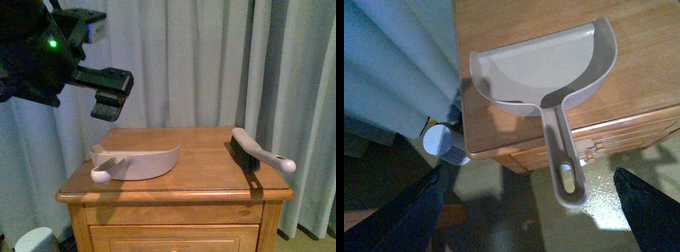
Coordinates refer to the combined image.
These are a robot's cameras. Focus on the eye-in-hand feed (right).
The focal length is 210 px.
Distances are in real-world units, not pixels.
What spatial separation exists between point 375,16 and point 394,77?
19.1 cm

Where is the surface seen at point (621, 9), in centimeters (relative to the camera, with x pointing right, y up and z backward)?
(18.6, 20.4, -35.2)

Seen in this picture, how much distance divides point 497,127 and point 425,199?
0.255 m

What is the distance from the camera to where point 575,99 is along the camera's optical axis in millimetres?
270

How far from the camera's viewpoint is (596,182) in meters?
0.685

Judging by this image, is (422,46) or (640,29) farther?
(422,46)

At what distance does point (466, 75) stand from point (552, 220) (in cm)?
55.0

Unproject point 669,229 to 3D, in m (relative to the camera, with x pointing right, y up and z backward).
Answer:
(0.051, -0.033, -0.068)

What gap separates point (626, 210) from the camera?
94 mm

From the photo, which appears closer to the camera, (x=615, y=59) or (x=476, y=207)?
(x=615, y=59)

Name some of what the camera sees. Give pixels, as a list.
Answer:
- dustpan handle (564, 174)

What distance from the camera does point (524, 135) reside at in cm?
31.6

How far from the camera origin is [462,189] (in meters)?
0.800

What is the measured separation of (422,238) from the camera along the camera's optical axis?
3.08 inches

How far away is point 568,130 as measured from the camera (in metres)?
0.227

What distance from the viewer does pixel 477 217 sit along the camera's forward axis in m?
0.755

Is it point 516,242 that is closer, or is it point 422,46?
point 422,46

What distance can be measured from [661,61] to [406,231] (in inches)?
14.78
